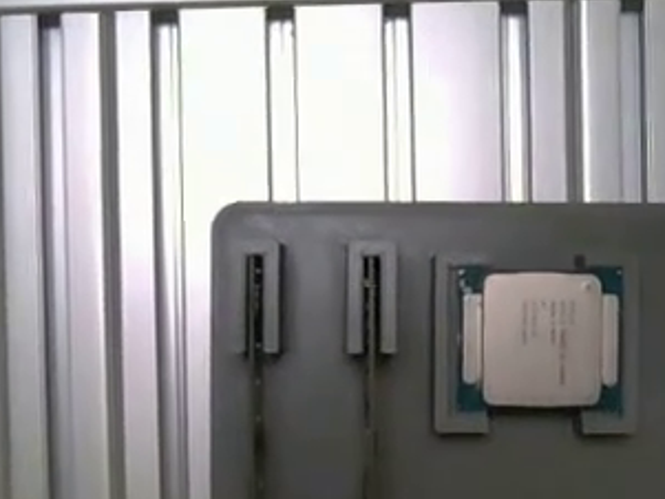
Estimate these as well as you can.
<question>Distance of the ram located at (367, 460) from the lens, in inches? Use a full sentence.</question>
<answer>The ram located at (367, 460) lies at roughly 11.1 in from the camera.</answer>
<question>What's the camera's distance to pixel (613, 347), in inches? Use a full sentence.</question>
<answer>Pixel (613, 347) is at a depth of 10.9 in.</answer>
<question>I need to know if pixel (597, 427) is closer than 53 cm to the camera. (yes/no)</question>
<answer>Yes.</answer>
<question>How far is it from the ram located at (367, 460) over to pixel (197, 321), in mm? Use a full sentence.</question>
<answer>The actual distance between the ram located at (367, 460) and pixel (197, 321) is close to 74 mm.</answer>
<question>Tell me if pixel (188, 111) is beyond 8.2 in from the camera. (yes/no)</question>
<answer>Yes.</answer>
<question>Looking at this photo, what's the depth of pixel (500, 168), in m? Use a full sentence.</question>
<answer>From the viewpoint of this photo, pixel (500, 168) is 0.301 m away.</answer>
